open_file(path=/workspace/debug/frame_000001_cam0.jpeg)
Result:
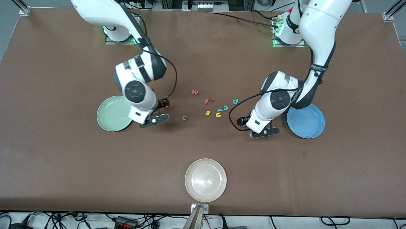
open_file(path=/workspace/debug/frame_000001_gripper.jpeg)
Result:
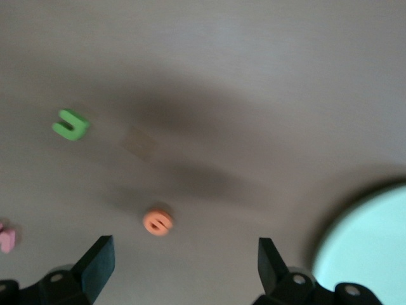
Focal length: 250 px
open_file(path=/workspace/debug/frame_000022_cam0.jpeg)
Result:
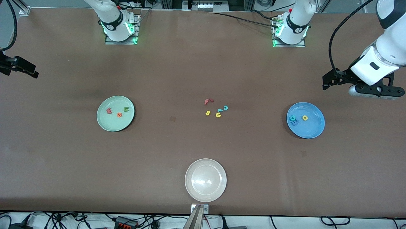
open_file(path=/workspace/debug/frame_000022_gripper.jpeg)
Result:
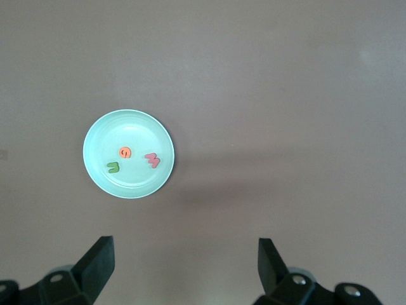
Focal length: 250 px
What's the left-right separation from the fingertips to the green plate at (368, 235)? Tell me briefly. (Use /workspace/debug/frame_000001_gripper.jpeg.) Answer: Best guess: 18.0 centimetres right.
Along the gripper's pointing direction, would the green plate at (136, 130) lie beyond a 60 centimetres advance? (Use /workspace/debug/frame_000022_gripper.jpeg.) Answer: No.
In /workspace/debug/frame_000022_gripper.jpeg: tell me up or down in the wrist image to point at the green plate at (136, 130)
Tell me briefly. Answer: Up, toward the green plate at (136, 130).
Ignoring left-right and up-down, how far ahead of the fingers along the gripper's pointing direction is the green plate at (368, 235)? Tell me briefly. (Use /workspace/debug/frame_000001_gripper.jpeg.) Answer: Roughly 8.1 centimetres.
